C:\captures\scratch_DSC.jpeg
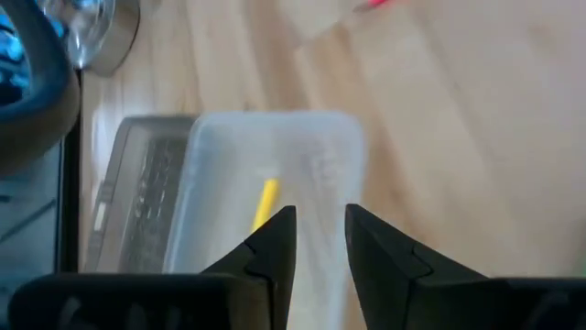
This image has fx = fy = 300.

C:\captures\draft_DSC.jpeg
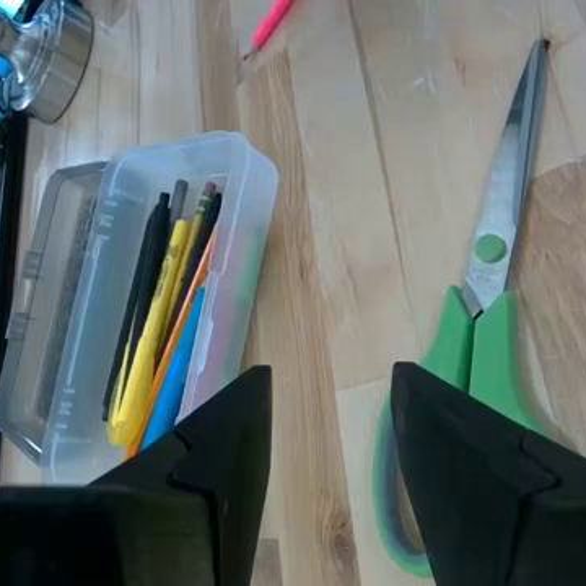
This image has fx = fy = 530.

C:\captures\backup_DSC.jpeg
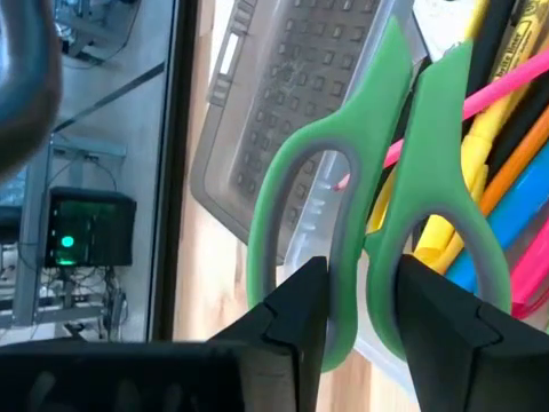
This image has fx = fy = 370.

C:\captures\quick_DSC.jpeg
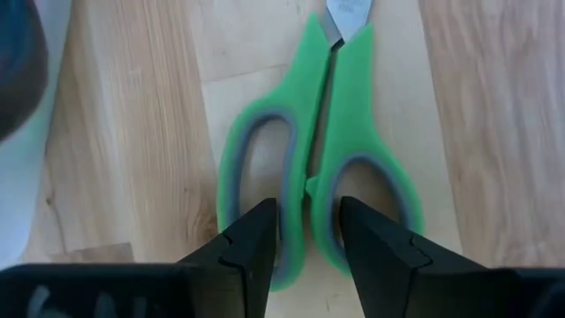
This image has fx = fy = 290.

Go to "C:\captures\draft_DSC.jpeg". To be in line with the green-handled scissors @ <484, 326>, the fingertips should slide 6 centimeters right.
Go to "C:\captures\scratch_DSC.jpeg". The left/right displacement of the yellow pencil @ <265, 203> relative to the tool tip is 3 centimeters left.
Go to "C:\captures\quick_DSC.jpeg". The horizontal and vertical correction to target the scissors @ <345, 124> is 1 centimeter right and 3 centimeters up.
